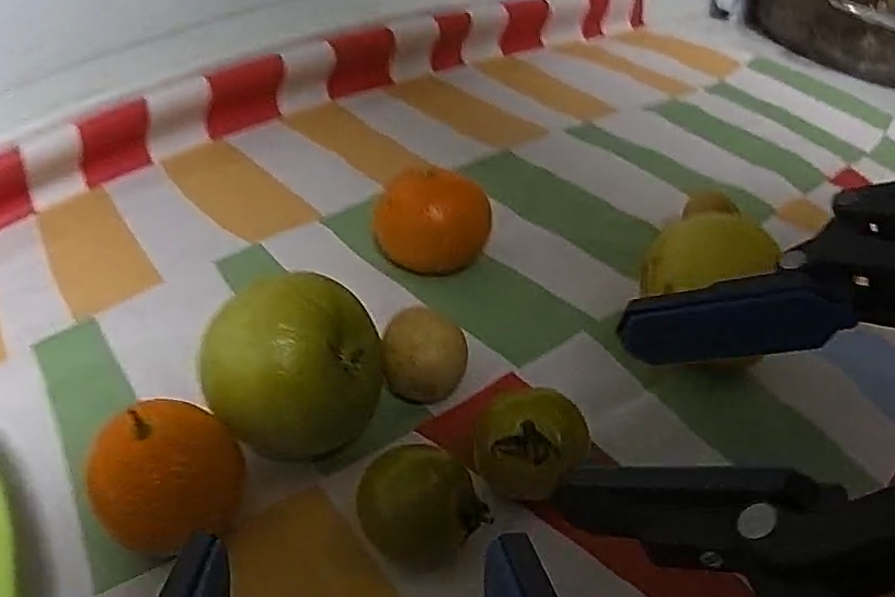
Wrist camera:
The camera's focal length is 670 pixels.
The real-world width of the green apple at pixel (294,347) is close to 0.048 m.
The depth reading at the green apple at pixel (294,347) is 0.161 m.
